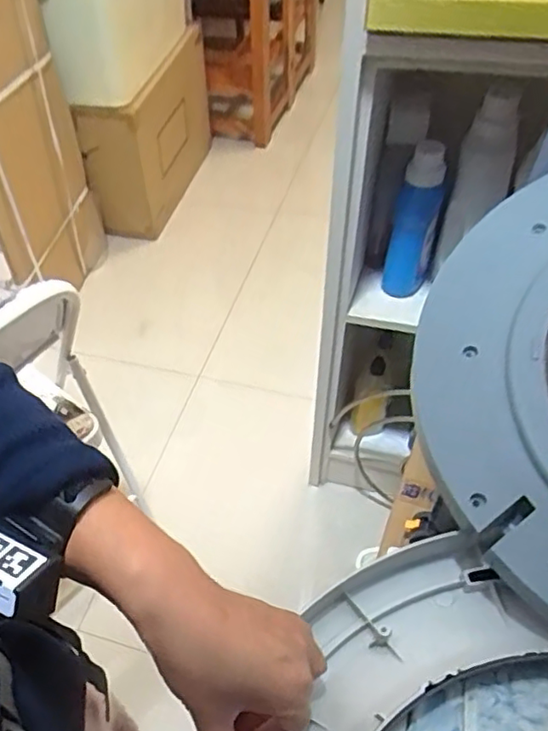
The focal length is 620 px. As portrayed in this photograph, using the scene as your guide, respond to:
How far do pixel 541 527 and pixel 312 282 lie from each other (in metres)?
1.505

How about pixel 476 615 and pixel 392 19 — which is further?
pixel 392 19

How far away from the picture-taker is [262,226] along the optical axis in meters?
1.917

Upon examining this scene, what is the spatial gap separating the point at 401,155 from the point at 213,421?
827mm

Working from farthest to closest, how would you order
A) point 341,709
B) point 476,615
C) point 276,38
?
point 276,38 > point 476,615 > point 341,709

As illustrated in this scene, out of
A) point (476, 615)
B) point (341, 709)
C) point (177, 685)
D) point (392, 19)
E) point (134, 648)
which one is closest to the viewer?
point (177, 685)

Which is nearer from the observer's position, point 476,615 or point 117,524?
point 117,524

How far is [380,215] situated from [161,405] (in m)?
0.823

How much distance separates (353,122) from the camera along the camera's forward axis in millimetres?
939

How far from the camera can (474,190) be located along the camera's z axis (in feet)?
3.399

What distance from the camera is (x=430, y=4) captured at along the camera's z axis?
77.3 centimetres

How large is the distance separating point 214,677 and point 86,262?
176.4 centimetres

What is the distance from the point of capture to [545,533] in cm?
39.7

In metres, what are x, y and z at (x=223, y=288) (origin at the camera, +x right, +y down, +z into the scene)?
(-0.164, -0.182, 1.916)

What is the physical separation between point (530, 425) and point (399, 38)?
1.716 feet

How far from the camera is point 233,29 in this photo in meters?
2.538

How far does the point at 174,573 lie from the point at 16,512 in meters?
0.085

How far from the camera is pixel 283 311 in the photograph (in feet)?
6.127

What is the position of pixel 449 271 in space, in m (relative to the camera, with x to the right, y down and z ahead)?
(0.135, -0.060, 0.555)

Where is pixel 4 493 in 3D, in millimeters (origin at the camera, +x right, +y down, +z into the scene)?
(-135, 65, 288)

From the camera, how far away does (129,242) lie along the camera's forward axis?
2032 millimetres

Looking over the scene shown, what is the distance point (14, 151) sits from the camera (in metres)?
1.707

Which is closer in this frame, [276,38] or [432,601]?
[432,601]
